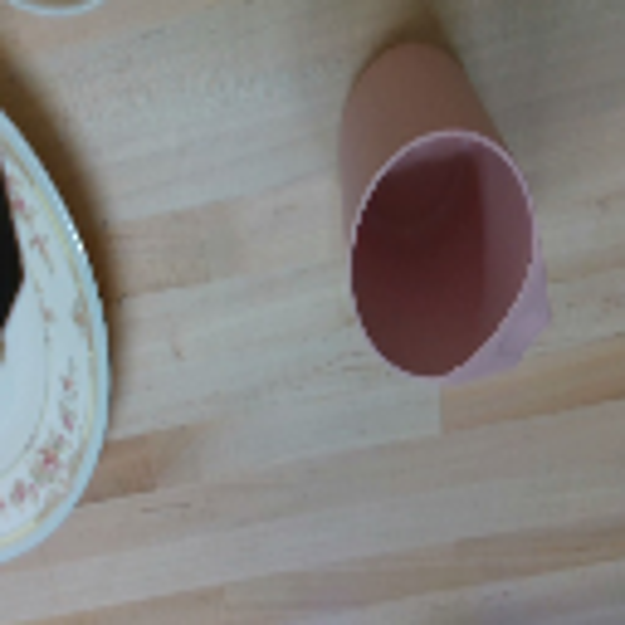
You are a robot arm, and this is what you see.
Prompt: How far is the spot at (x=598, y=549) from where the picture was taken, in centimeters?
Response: around 43 cm

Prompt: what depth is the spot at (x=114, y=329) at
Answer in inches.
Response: around 15 in

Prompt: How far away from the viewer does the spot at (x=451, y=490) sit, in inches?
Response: around 16 in

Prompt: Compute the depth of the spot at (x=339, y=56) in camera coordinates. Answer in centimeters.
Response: around 32 cm

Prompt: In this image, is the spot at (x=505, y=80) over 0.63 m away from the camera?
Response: no

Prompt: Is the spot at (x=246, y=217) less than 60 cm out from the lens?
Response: yes

